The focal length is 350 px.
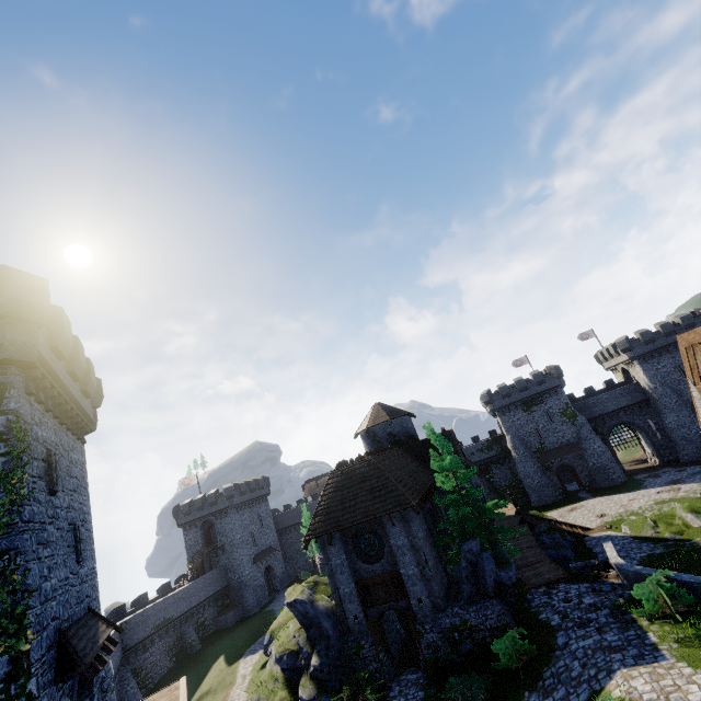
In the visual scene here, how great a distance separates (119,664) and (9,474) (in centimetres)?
3776

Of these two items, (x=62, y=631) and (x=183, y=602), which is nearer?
(x=62, y=631)

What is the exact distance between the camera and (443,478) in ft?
70.7

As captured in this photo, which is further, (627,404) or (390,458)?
(627,404)

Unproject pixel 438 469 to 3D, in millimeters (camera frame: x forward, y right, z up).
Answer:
(21938, 5519, -7438)

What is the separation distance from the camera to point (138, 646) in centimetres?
3684

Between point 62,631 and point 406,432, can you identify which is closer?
point 62,631

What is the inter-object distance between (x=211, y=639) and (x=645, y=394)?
6651cm

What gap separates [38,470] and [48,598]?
12.8 feet

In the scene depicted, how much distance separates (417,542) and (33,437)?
17.8 m

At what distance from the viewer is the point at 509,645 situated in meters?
14.9

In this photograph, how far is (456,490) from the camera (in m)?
23.1

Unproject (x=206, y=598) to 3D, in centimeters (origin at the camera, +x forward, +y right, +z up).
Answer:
(4619, -1898, -3269)

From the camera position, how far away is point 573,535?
2775cm

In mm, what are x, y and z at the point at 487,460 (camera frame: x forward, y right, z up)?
(55000, 21570, -17273)

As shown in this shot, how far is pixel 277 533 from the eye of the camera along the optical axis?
64.2 meters

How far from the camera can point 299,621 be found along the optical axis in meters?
20.4

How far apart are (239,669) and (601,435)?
53466 millimetres

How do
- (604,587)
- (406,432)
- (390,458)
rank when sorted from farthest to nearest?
(406,432) > (390,458) > (604,587)

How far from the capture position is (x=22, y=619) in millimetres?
9086

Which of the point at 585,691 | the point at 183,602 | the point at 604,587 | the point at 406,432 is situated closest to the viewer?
the point at 585,691

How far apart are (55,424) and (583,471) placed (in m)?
57.5

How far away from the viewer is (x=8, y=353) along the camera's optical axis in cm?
1100
